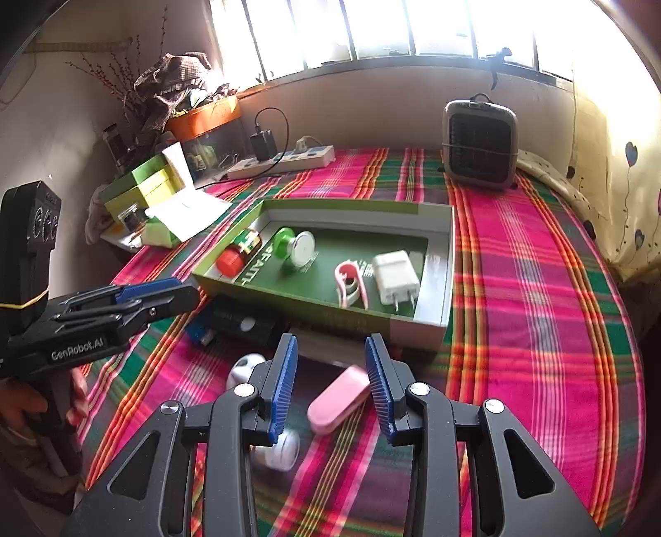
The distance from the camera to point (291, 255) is 25.0 cm.
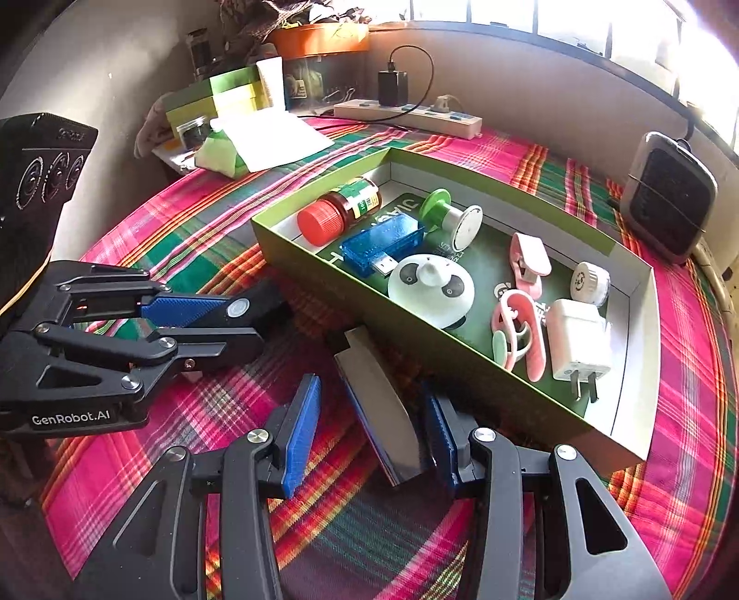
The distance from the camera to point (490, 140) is 35.4 cm.
